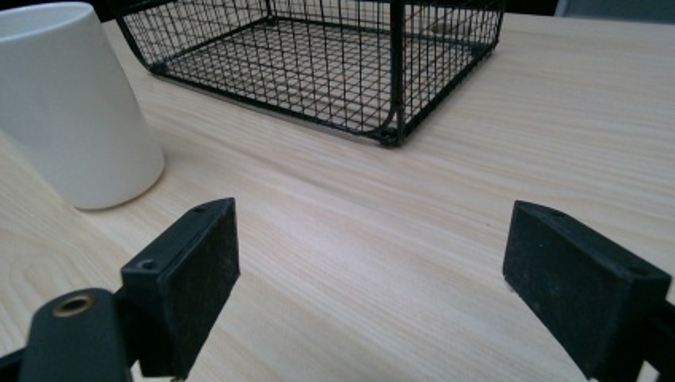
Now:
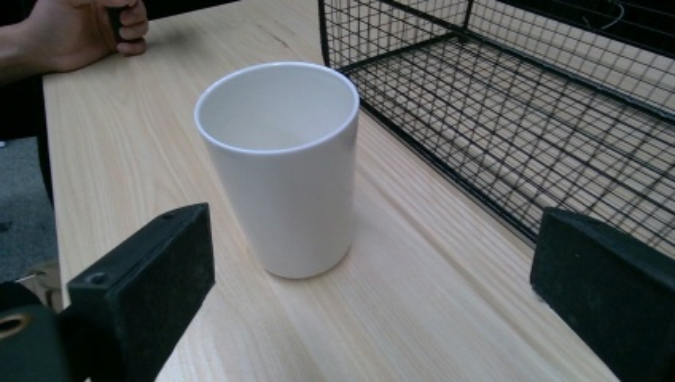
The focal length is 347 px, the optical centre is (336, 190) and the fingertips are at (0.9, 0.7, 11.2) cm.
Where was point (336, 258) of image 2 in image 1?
[150, 181]
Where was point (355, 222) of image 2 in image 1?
[169, 156]
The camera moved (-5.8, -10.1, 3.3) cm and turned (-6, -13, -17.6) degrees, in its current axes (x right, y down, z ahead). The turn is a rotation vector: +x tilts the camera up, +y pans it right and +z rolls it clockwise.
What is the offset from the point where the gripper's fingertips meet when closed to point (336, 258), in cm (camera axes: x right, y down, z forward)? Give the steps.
In image 1: (150, 181)
Lens distortion: small
With the camera's turn undone = (150, 181) rotated by (6, 13, 17.6) degrees = (254, 106)
Disparity in y = 106 - 258 = -152 px
Pixels from centre = 106 - 190 = -84 px
Depth = (focal length × move down - pixels from centre × move ahead) / disparity = (347 × (-10.1) - (-84) × 3.3) / (-152) = (-3504.7 - (-277.2)) / (-152) = -3227.5 / (-152) = 21.2 cm
Right of the camera = (x - centre x) × depth / focal length = (336 - 336) × 21.2 / 347 = 0.0 cm
Down from the camera = (y - centre y) × depth / focal length = (258 - 190) × 21.2 / 347 = 4.2 cm
From the fingertips = (right, down, depth) - fingertips = (0.0, 4.2, 21.2) - (0.9, 0.7, 11.2) = (-0.9, 3.5, 10.0) cm
Would closing now pinch that exact spot? no
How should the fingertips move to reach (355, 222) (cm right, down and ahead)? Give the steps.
In image 1: (169, 156)
Lens distortion: small
With the camera's turn undone = (169, 156) rotated by (6, 13, 17.6) degrees = (276, 88)
Disparity in y = 88 - 222 = -134 px
Pixels from centre = 88 - 190 = -102 px
Depth = (focal length × move down - pixels from centre × move ahead) / disparity = (347 × (-10.1) - (-102) × 3.3) / (-134) = (-3504.7 - (-336.6)) / (-134) = -3168.1 / (-134) = 23.6 cm
Right of the camera = (x - centre x) × depth / focal length = (355 - 336) × 23.6 / 347 = 1.3 cm
Down from the camera = (y - centre y) × depth / focal length = (222 - 190) × 23.6 / 347 = 2.2 cm
From the fingertips = (right, down, depth) - fingertips = (1.3, 2.2, 23.6) - (0.9, 0.7, 11.2) = (0.4, 1.5, 12.4) cm
Would closing now pinch that exact spot? no
